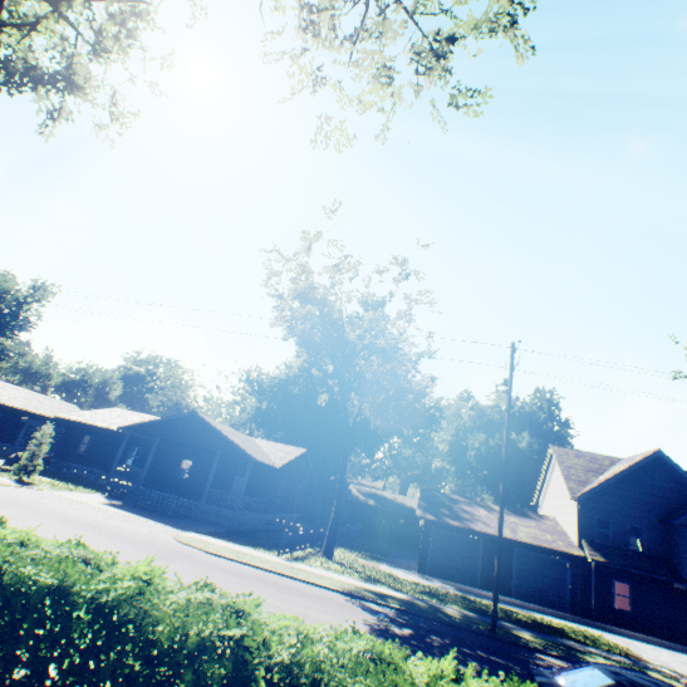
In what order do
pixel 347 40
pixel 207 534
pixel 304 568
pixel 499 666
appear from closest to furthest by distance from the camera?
pixel 347 40 → pixel 499 666 → pixel 304 568 → pixel 207 534

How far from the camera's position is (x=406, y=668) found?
5.22 metres

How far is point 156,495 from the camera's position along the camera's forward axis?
27.4m

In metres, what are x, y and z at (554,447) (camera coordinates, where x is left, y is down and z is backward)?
(-17.79, 8.70, -33.84)

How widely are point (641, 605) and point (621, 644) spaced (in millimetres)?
7717

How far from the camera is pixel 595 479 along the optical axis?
30.0 meters

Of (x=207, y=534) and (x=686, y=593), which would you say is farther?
(x=686, y=593)

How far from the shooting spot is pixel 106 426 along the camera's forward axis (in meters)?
35.2

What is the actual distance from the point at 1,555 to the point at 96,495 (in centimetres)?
2557

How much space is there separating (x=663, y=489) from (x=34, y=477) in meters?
42.0

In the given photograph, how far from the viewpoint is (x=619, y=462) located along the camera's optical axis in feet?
103

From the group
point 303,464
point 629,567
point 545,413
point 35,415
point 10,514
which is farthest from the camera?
point 545,413

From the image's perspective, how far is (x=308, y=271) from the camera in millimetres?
24782

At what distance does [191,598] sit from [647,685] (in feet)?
26.4

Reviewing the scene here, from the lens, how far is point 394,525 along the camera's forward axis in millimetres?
50087

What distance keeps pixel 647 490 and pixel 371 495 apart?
40284 mm

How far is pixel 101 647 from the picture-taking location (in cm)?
527

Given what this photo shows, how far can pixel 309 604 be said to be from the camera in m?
13.8

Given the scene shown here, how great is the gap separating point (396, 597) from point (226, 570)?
7.36 metres

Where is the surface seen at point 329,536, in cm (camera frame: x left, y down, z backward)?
(80, 1164, -2493)

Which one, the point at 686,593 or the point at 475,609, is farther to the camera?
the point at 686,593

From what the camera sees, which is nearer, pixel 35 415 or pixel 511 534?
pixel 511 534

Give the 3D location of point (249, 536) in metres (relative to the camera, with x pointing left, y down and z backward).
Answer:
(5.73, 11.78, -25.34)
